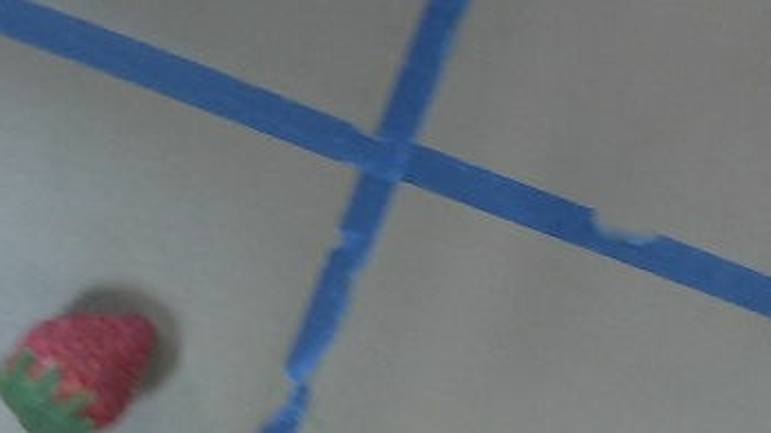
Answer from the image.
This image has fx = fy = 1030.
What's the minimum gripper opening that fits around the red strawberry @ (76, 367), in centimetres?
3.8 cm
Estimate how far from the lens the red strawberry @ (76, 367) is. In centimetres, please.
24.0 cm
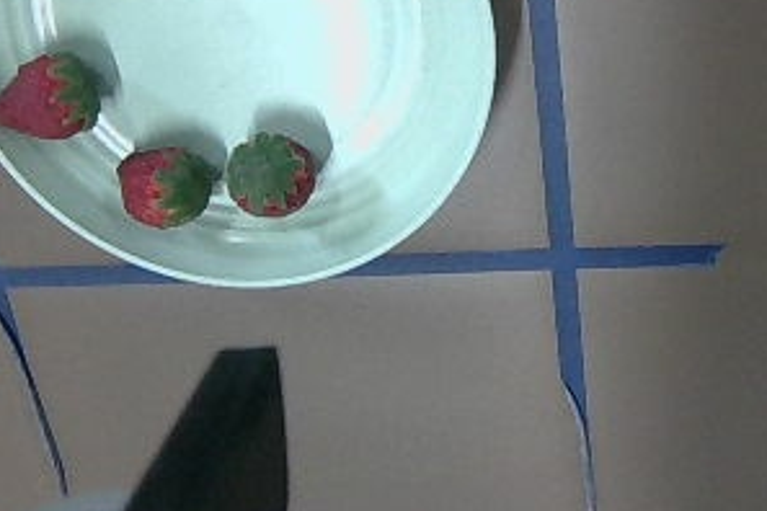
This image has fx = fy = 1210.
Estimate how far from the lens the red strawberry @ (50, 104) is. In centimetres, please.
42.8 cm
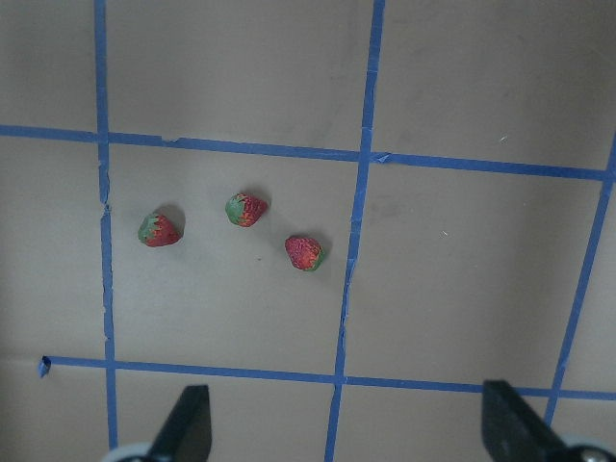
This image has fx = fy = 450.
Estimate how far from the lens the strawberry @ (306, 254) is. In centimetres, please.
41.4 cm
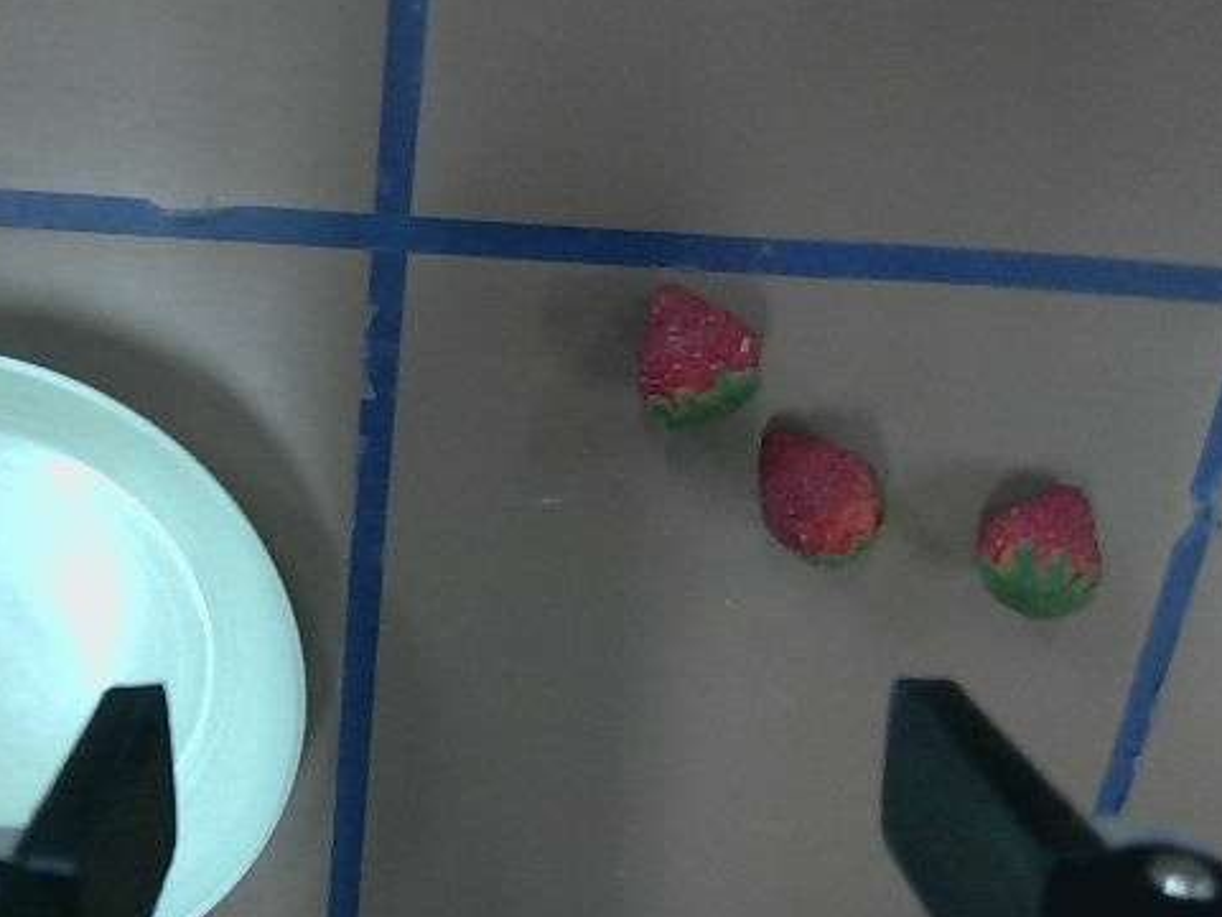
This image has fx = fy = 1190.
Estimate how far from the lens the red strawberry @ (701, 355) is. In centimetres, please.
29.8 cm
